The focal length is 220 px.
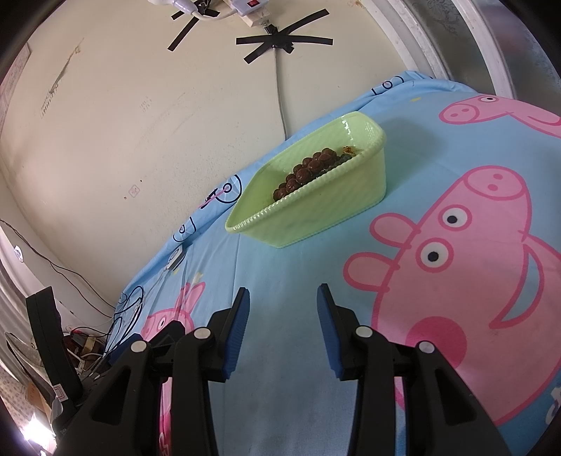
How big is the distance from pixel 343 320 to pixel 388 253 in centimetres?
6.9

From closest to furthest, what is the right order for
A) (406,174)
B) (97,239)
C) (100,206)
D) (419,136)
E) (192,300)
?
1. (406,174)
2. (419,136)
3. (192,300)
4. (100,206)
5. (97,239)

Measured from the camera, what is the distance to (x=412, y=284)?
0.107 metres

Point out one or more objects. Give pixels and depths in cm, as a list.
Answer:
- pale green plastic basket (316, 196): 16.1 cm

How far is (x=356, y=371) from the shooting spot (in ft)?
0.210

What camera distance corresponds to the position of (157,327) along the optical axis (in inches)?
11.80

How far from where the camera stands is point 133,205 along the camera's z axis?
1.566 ft

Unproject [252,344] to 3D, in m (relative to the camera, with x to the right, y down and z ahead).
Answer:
(-0.023, 0.085, 0.155)

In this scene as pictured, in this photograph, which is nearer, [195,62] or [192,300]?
[192,300]

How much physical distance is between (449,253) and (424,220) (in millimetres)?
36

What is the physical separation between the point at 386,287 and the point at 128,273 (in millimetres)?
755

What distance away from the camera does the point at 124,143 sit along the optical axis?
1.279ft

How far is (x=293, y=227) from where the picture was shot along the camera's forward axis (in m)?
0.193

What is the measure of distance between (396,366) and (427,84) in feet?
1.530

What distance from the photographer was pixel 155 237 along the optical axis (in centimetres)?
53.5

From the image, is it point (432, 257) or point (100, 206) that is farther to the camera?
point (100, 206)

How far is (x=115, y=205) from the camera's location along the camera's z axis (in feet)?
1.535

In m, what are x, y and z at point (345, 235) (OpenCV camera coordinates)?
(0.054, -0.002, 0.175)
